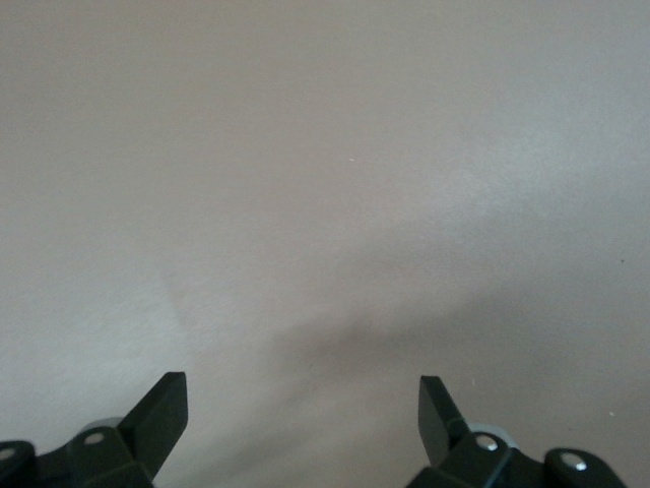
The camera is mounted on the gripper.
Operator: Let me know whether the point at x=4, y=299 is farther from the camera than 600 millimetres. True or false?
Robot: false
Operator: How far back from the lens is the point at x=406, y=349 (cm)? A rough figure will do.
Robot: 27
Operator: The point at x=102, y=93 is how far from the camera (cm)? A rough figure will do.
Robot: 28
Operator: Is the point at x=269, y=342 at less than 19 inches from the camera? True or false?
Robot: true
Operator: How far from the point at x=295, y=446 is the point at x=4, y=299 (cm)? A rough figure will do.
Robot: 22
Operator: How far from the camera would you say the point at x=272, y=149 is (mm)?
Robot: 281
